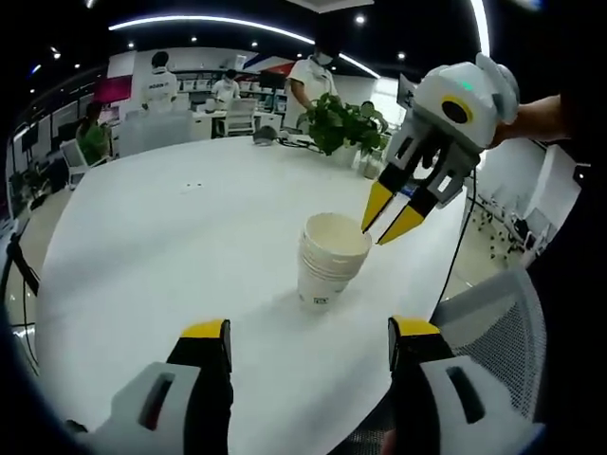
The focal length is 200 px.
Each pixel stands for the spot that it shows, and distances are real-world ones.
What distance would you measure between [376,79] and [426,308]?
638.2cm

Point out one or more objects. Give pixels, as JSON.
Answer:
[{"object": "white panel", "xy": [121, 64]}]

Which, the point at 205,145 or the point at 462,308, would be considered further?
the point at 205,145

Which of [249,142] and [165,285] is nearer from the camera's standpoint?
[165,285]

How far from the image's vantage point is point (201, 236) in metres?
0.335

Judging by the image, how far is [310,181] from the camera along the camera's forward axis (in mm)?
633

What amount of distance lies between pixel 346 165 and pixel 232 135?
7.712ft

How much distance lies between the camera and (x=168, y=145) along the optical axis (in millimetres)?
798

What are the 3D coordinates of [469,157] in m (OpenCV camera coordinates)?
(0.154, -0.067, 0.137)

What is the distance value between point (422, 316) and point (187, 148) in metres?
1.080

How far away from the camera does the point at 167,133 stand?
768 mm

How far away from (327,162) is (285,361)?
2.684 feet

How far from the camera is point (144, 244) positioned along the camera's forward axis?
0.281m

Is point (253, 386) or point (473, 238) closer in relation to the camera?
point (253, 386)

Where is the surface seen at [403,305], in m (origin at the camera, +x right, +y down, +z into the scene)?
(0.156, 0.128, 0.285)

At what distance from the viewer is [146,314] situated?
0.185 meters

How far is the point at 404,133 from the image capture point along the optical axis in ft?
0.546

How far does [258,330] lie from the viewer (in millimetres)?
220
